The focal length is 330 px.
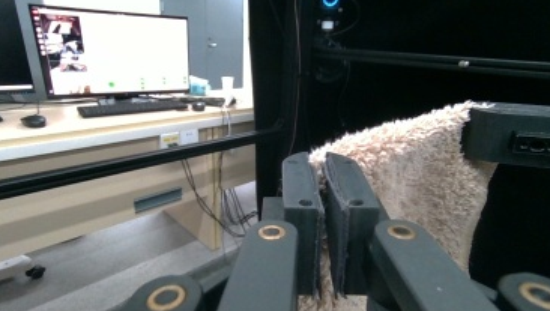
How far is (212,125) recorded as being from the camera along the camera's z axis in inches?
58.88

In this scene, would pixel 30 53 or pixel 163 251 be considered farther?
pixel 163 251

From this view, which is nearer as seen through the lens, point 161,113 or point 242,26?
point 161,113

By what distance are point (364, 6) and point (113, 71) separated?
1104 millimetres

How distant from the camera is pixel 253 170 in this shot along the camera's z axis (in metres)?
1.774

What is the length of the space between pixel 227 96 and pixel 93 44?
0.643m

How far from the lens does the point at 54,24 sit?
4.330 ft

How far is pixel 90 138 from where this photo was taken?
1.151 m

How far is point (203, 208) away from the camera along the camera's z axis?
1.679 m

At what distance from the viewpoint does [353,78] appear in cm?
129.9

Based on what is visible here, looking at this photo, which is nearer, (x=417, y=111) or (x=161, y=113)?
(x=417, y=111)

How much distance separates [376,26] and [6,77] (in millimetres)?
1415

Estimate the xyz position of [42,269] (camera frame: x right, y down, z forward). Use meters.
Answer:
(-1.054, 0.520, 1.491)

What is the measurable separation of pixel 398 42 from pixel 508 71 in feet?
1.166

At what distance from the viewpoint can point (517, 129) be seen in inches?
5.41

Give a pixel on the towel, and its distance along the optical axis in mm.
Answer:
[417, 178], 158 mm

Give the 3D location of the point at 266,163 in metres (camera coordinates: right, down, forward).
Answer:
(-0.034, 0.033, 1.414)

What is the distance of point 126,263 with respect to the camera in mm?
1598
